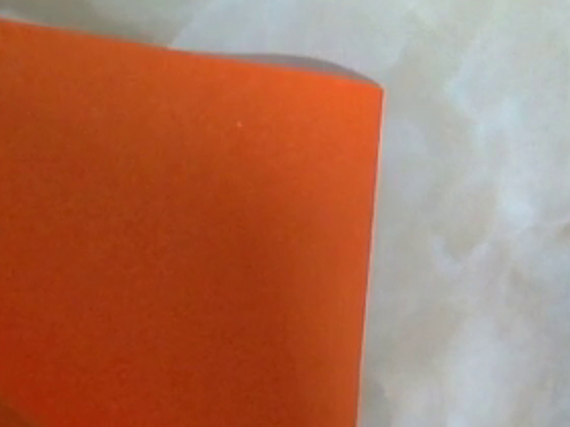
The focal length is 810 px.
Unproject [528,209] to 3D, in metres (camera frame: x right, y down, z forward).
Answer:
(0.037, 0.000, 0.125)

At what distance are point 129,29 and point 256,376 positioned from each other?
39 mm

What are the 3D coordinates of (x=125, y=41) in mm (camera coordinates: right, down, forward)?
(-14, -15, 76)

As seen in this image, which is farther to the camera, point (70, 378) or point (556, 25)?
point (556, 25)

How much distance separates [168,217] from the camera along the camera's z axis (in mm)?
80

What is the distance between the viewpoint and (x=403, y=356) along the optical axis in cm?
11.0

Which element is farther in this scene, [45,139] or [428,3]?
[428,3]

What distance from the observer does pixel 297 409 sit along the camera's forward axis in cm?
9.4

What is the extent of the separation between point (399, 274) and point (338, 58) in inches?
1.17

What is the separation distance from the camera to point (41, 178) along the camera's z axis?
71mm

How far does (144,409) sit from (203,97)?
0.032 meters

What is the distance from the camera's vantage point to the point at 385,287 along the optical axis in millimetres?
106

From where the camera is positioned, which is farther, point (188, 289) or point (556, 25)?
point (556, 25)

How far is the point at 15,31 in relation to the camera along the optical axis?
6.9 centimetres

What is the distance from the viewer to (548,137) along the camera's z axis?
0.413 ft

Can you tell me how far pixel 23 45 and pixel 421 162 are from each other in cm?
5.6

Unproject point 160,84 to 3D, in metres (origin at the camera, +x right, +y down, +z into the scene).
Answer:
(-0.012, -0.012, 0.078)

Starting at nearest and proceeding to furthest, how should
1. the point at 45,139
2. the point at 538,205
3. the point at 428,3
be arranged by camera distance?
the point at 45,139 < the point at 428,3 < the point at 538,205

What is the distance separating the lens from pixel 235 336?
87mm

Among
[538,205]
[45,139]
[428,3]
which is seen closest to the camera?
[45,139]

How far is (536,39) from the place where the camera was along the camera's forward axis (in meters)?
0.121
